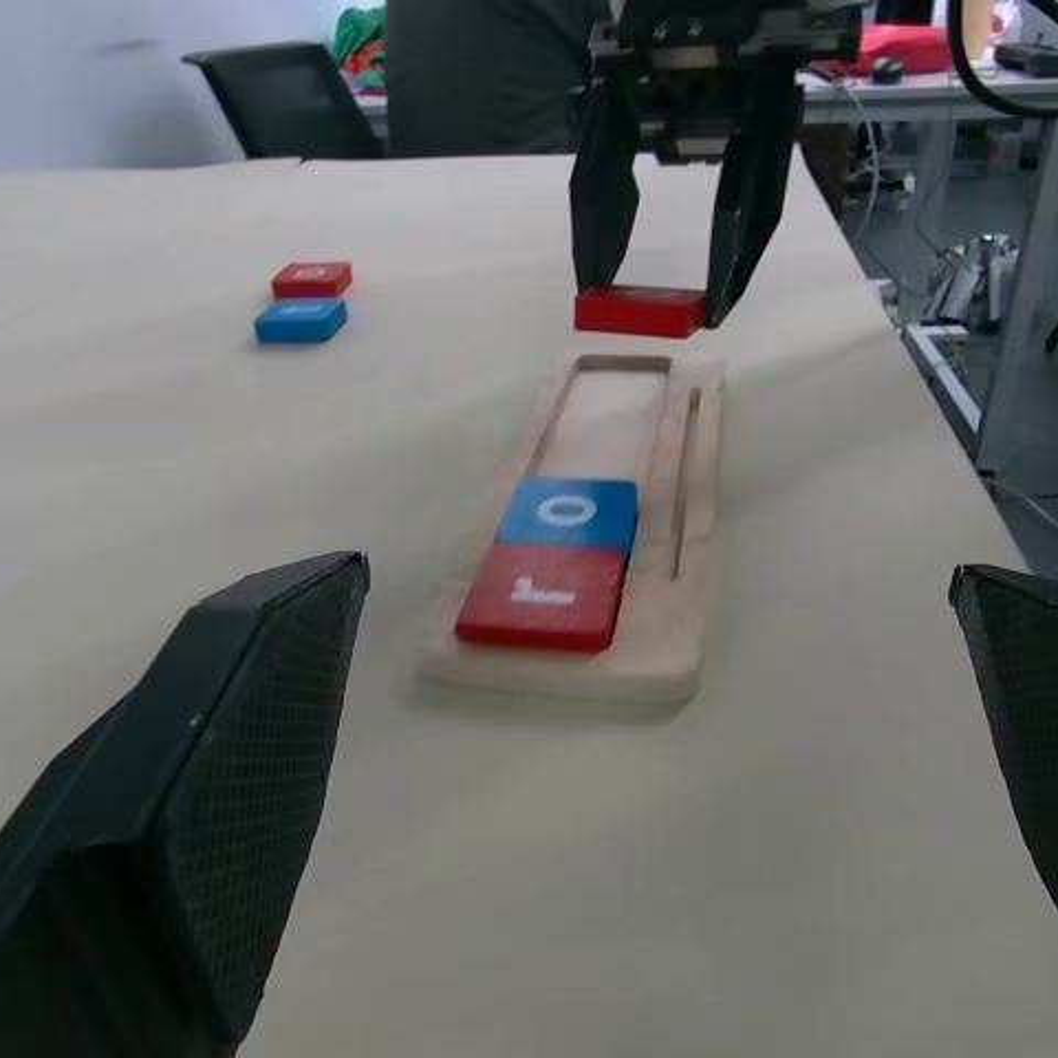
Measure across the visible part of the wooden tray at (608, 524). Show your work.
True size: about 5.8 cm
Endpoints: (484, 513), (714, 535)
Size in pixels = sqrt((714 - 484)^2 + (535 - 513)^2) = 231 px
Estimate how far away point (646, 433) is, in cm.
25.7
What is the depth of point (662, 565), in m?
0.20
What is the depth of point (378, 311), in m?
0.38
